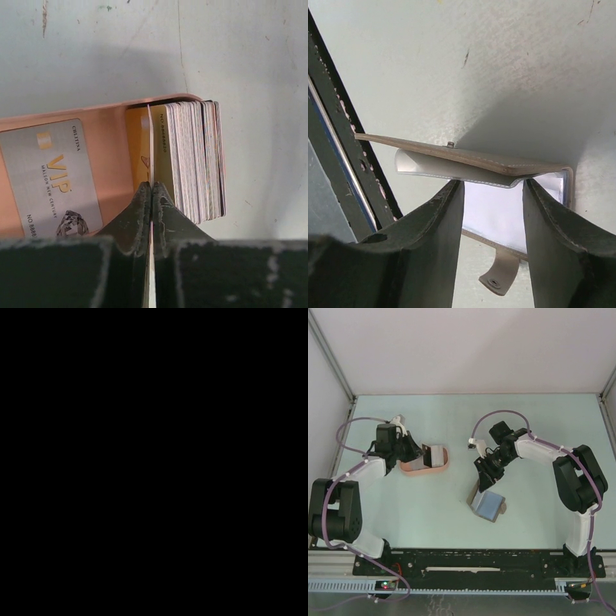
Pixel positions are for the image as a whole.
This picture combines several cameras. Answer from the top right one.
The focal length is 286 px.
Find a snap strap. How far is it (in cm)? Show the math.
Position in the image: (498, 276)
Endpoints: (490, 290), (511, 253)
Apparent span = √((511 − 490)² + (290 − 253)²) = 43 px
Actual span ≈ 3.2 cm
Distance from the camera = focal length × actual span / apparent span = 286 × 3.2 / 43 = 21.3 cm
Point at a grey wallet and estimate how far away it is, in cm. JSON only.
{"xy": [477, 162], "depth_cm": 13.6}
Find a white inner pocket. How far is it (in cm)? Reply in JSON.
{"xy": [494, 212], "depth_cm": 21.9}
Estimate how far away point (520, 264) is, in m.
0.222
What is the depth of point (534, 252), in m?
0.102
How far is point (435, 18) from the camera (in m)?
0.200
